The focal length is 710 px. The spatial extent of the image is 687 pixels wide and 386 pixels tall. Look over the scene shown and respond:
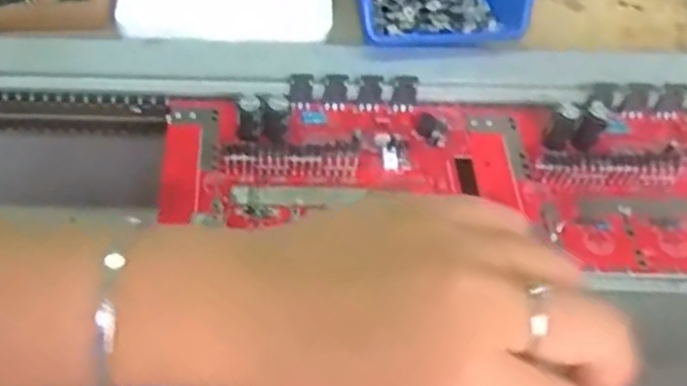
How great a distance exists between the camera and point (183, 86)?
476 millimetres

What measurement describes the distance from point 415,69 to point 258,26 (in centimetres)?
15.4

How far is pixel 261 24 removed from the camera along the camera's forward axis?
582 mm

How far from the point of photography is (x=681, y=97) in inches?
20.26

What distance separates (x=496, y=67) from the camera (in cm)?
51.3

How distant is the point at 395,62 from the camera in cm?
49.9

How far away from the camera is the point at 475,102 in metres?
0.506

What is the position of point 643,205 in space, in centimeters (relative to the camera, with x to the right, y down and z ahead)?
(18.1, 0.6, 47.3)

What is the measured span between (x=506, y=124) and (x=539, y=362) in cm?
32.3

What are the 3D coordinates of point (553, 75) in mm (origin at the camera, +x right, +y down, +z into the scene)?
(142, -83, 516)

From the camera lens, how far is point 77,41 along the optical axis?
48.4cm

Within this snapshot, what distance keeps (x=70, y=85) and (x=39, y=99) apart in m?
0.025

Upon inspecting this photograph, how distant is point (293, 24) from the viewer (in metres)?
0.586

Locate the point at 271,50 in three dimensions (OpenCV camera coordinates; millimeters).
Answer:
(-53, -103, 503)

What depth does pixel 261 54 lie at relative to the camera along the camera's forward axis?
49.8 cm

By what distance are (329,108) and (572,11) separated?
0.230 m

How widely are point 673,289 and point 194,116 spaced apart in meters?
0.303
